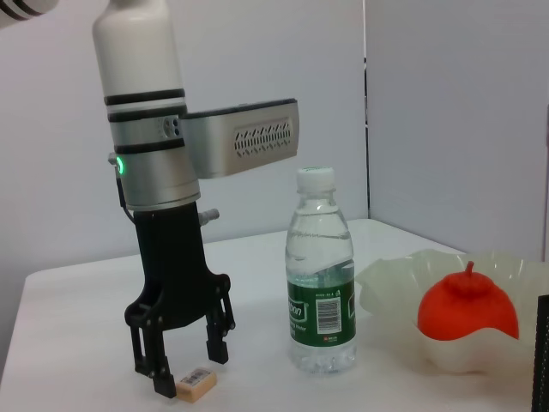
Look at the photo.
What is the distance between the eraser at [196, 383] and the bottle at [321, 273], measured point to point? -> 5.4 in
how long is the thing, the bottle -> 7.0 in
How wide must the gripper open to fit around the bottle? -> 2.3 in
